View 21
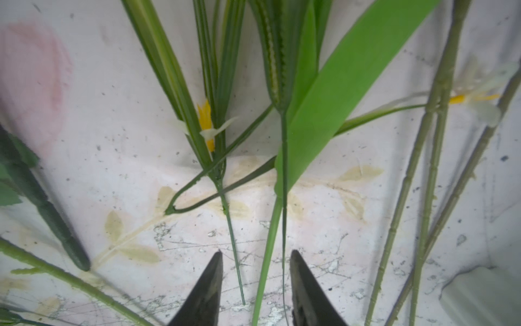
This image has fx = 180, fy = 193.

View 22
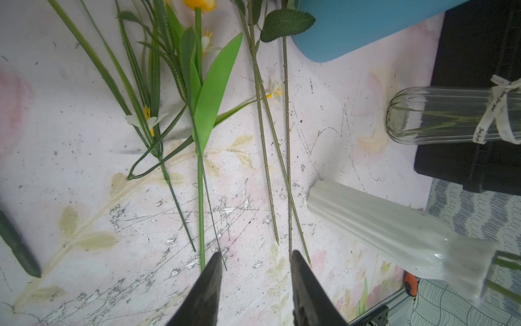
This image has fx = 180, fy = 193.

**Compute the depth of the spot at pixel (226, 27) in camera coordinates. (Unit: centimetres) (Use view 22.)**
roughly 19.1 cm

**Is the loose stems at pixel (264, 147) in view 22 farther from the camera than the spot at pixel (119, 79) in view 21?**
yes

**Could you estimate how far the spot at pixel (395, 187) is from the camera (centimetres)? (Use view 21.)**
roughly 12.3 cm

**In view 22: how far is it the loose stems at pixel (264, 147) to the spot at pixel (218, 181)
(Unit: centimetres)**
roughly 6.9 cm

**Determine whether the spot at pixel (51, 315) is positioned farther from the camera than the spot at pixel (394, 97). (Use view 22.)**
no

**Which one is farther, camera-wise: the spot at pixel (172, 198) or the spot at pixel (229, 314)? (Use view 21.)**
the spot at pixel (229, 314)

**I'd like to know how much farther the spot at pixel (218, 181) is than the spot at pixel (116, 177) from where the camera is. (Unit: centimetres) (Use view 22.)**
roughly 4.8 cm

